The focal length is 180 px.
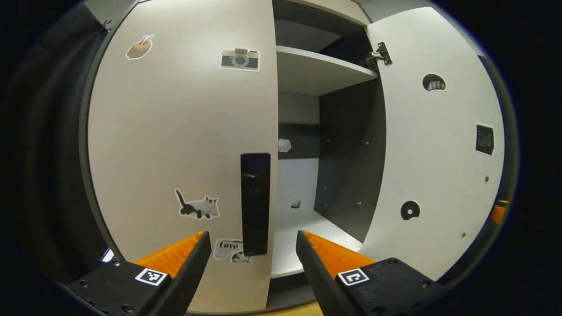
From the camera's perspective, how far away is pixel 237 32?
0.17 m

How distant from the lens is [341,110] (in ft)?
1.46

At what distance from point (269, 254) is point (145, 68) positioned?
33.8 centimetres

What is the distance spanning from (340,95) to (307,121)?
144 mm

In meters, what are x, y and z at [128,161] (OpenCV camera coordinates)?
(-0.173, 0.005, 0.145)

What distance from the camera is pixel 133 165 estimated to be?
0.15 metres

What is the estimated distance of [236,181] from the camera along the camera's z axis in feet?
0.64

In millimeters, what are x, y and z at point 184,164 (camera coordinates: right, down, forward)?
(-106, 8, 173)

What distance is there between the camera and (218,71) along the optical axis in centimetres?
17.1

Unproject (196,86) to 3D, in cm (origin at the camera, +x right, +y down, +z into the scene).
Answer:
(-9.2, -9.2, 16.5)

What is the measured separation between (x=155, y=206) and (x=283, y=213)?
0.45m

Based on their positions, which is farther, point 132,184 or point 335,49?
point 335,49

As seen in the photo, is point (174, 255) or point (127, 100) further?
point (127, 100)

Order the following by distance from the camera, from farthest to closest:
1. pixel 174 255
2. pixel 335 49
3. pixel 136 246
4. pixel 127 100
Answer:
pixel 335 49 > pixel 136 246 > pixel 127 100 > pixel 174 255

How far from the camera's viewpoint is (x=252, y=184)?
0.17 m

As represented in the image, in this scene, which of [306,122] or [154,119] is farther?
[306,122]

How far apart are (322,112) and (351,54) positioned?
235 millimetres

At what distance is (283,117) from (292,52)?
280mm

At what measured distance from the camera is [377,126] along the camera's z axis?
33.1cm

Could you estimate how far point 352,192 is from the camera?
41.9cm

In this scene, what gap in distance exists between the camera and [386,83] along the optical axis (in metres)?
0.28

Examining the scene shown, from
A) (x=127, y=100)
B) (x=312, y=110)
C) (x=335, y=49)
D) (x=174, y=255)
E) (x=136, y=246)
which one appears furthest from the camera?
(x=312, y=110)

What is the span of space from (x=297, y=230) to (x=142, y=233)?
1.281ft
